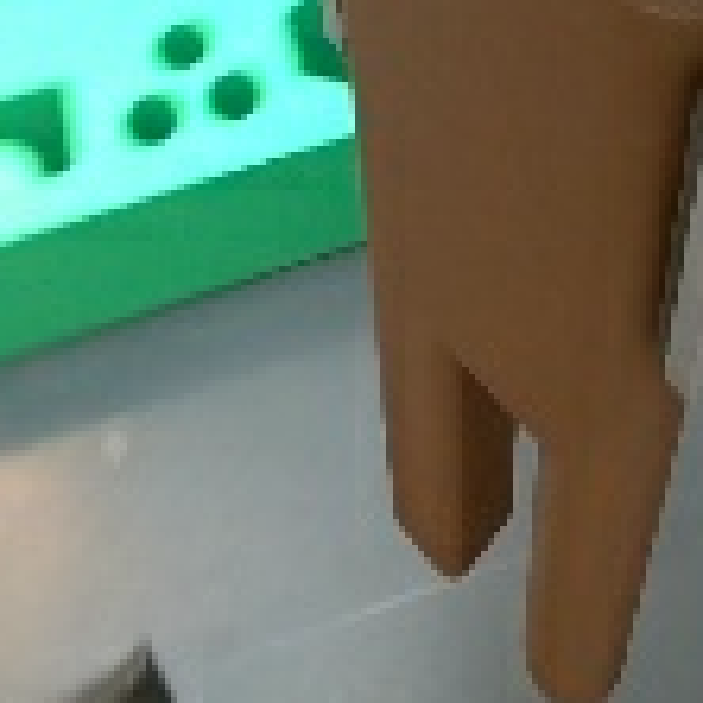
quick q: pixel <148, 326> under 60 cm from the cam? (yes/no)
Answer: yes
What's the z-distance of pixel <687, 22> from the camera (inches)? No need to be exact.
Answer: 4 in or so.
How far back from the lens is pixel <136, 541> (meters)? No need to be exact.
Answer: Roughly 0.37 m from the viewpoint.
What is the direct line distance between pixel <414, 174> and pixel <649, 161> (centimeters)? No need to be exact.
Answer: About 5 cm.
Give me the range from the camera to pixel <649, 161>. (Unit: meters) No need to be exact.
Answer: About 0.11 m.
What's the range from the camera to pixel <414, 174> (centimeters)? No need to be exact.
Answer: About 15 cm.
